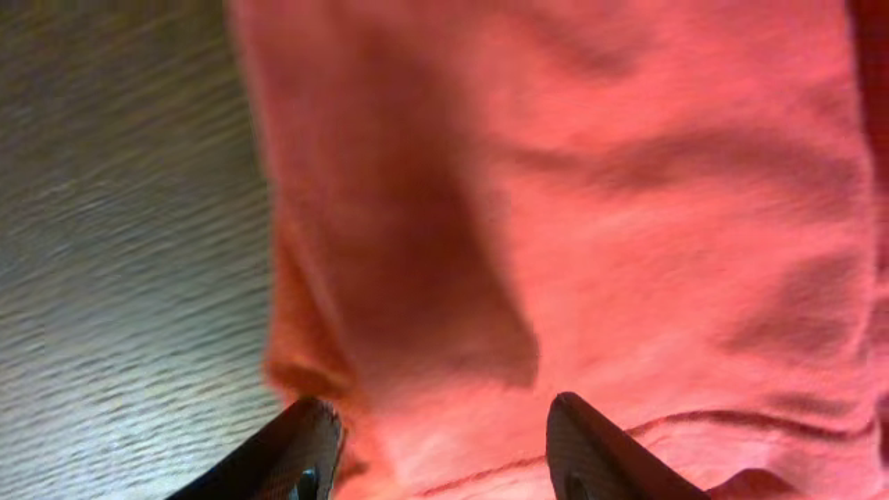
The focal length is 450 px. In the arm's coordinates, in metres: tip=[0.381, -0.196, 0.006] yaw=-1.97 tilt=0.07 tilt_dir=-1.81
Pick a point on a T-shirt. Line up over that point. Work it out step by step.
T-shirt: at (627, 165)
Spot straight below the gripper: (437, 387)
Gap right in the image ≈ 0.037 m
Gap up in the image ≈ 0.049 m
Image right, in the arm's axes = (cos(yaw), sin(yaw)) = (cos(-1.97), sin(-1.97)) = (-0.389, -0.921)
Image up, in the arm's axes = (-sin(yaw), cos(yaw)) = (0.921, -0.389)
Move = gap right × image right + gap up × image up = 0.037 × (-0.389, -0.921) + 0.049 × (0.921, -0.389) = (0.031, -0.053) m
Goal = tip + move = (0.381, -0.196) + (0.031, -0.053) = (0.412, -0.249) m
Distance to move = √(0.031² + (-0.053)²) = 0.061 m
Lined up before the move (within 0.02 m)? 0.061 ≥ 0.02, so no
